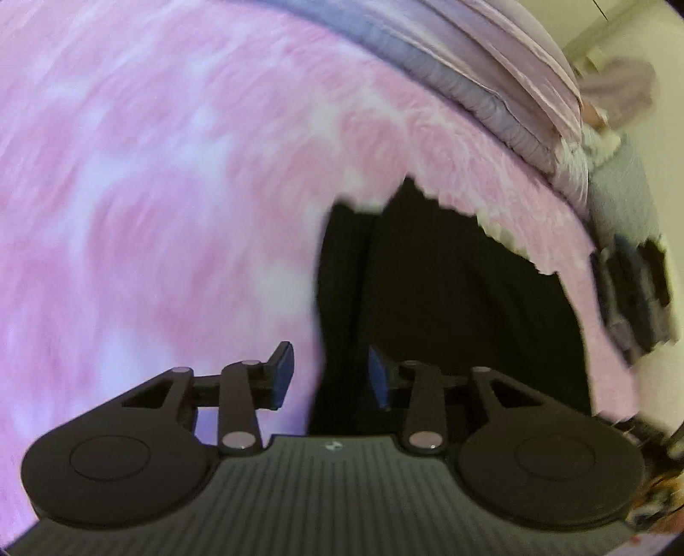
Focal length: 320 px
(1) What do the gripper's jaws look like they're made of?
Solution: Black plastic, by the look of it
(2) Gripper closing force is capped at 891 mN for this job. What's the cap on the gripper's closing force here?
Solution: The closing force is capped at 891 mN.
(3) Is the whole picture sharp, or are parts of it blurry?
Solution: Parts of it are blurry
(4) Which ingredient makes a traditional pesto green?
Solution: Fresh basil
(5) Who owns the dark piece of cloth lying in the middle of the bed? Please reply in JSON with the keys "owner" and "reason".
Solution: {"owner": null, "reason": "The photo doesn't show who owns it."}
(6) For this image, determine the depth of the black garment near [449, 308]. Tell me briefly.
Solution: Approximately 269 mm.
